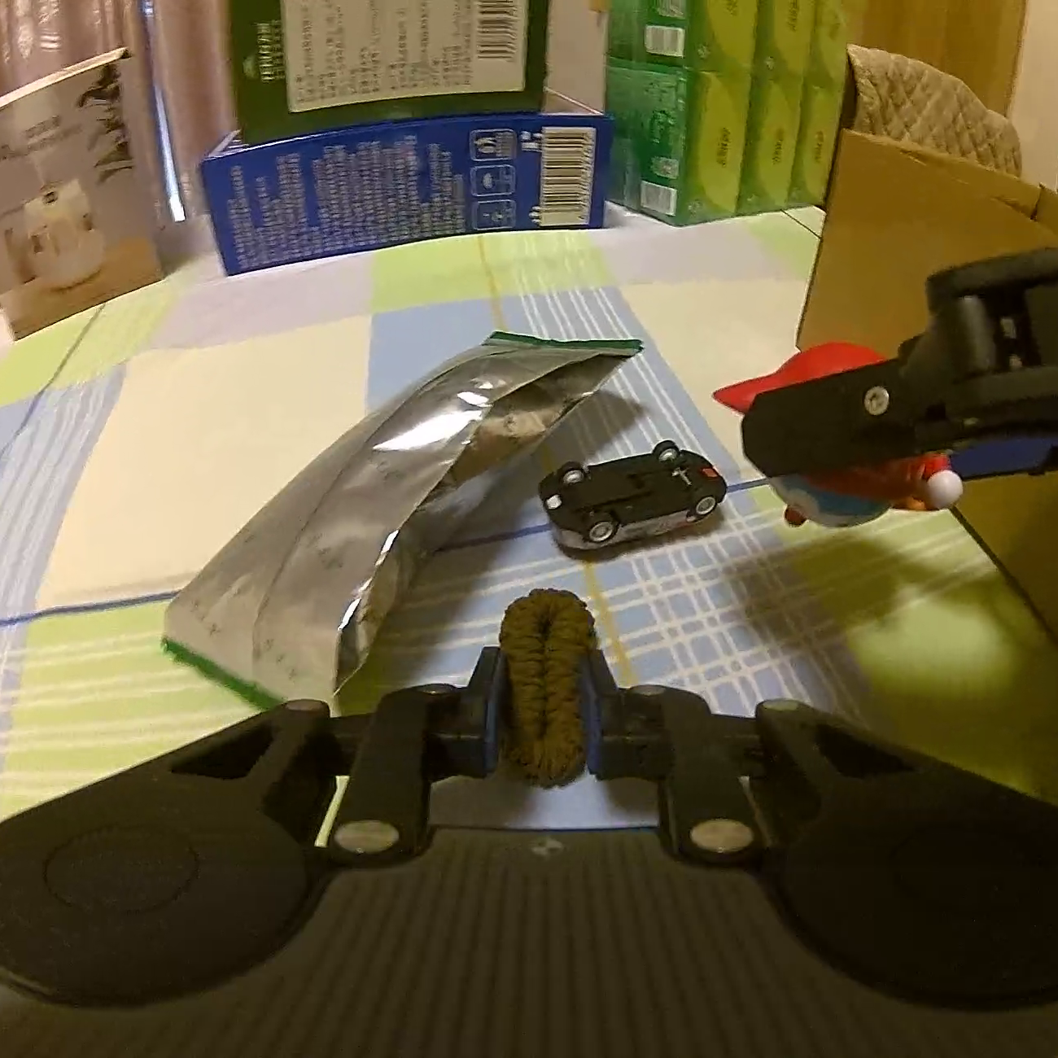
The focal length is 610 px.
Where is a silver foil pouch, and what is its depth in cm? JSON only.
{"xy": [407, 496], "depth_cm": 15.7}
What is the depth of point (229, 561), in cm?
15.7
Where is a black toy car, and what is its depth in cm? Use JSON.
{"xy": [631, 495], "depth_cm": 20.5}
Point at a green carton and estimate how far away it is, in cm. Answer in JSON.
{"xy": [391, 58], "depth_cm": 29.0}
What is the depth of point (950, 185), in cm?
17.7
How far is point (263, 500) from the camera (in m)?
0.22
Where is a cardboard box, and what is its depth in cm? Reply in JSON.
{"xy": [927, 243], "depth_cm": 20.1}
